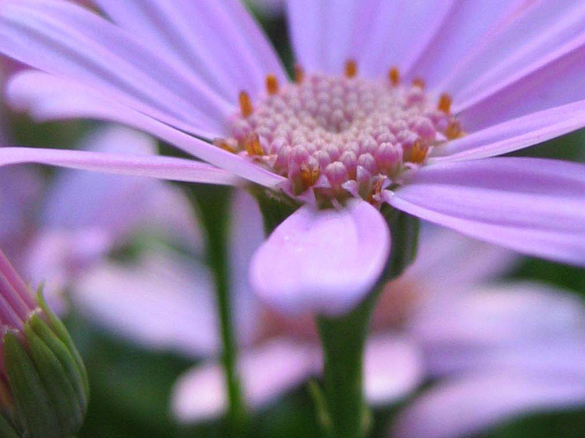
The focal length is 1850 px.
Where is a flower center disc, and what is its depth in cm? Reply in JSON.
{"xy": [341, 131], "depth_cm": 10.9}
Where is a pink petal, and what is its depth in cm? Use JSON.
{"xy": [94, 164], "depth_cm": 9.4}
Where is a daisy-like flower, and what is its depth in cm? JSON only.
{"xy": [371, 83], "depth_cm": 11.6}
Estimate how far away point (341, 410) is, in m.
0.103
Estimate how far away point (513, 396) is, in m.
0.131
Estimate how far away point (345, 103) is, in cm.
11.3
